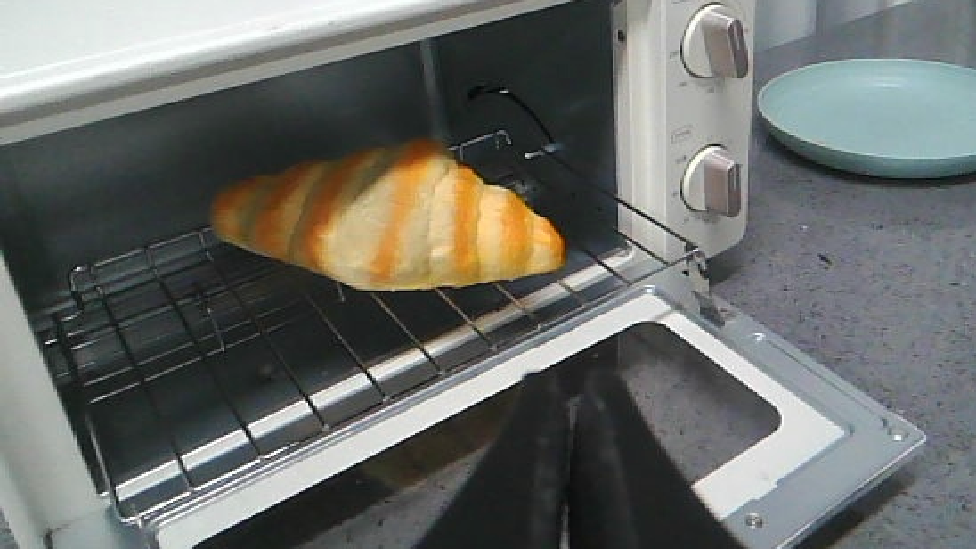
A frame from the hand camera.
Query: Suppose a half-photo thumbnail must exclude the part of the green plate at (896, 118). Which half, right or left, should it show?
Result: left
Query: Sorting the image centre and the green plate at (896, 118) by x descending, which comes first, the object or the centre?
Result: the object
